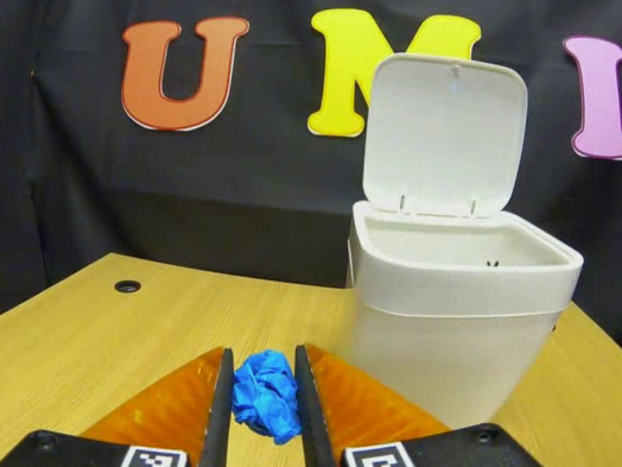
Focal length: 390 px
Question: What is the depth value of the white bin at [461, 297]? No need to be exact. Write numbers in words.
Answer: two hundred thirty-one millimetres

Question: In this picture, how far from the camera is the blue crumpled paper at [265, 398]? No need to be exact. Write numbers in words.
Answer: one hundred fifteen millimetres

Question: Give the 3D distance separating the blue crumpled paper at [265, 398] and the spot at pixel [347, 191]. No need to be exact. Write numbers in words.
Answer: six hundred forty millimetres

